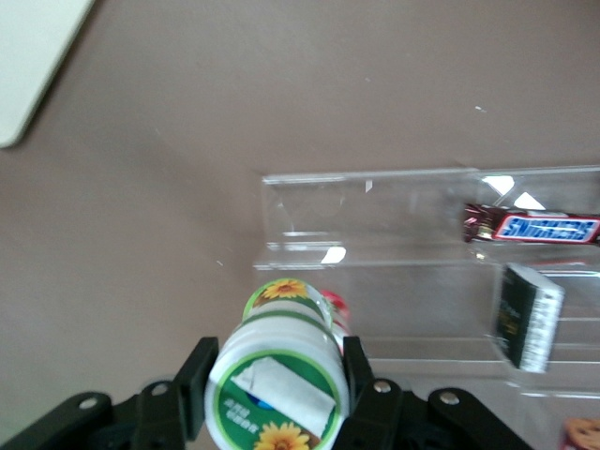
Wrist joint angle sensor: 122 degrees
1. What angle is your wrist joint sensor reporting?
122 degrees
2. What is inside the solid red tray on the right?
The tray is clear, not red.
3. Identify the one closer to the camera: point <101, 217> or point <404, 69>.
Closer: point <404, 69>
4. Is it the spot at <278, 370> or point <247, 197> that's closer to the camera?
Should be the spot at <278, 370>.
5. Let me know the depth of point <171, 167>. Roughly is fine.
About 44 cm.
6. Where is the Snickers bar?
The Snickers bar is in the clear plastic tray.
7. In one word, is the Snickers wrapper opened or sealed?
Sealed
